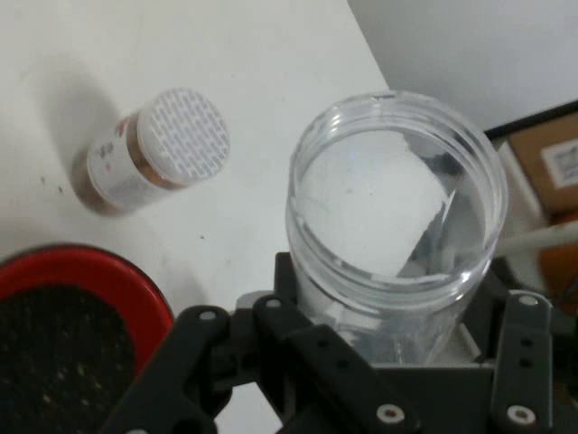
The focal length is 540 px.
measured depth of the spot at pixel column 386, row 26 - 101.7cm
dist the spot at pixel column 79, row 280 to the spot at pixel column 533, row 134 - 106.3cm
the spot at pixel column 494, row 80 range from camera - 101.0cm
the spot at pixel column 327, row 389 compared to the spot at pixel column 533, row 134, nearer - the spot at pixel column 327, row 389
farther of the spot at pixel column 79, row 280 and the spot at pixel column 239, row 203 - the spot at pixel column 239, row 203
